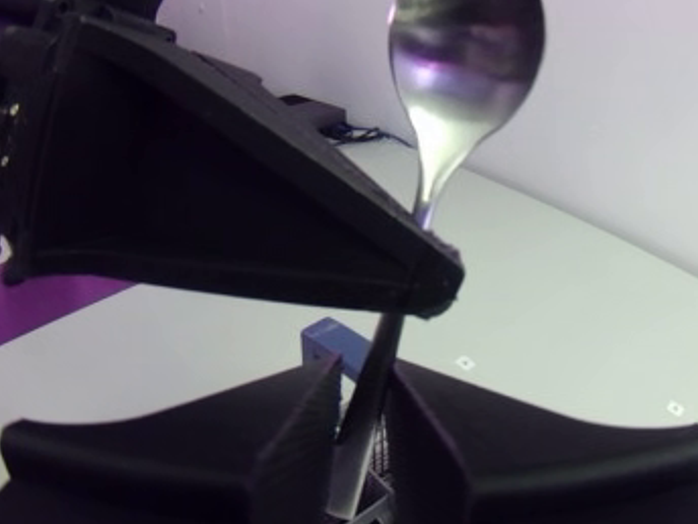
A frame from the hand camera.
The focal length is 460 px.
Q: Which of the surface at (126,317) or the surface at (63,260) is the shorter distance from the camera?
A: The surface at (63,260), I think.
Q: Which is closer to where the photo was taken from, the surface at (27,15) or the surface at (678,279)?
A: The surface at (27,15) is the nearer one.
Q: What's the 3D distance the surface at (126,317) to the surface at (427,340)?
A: roughly 37.1 centimetres
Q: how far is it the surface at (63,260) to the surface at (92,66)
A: Best guess: 3.4 centimetres.
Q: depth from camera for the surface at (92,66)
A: That's 6.3 centimetres.
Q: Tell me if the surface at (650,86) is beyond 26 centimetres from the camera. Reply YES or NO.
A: YES
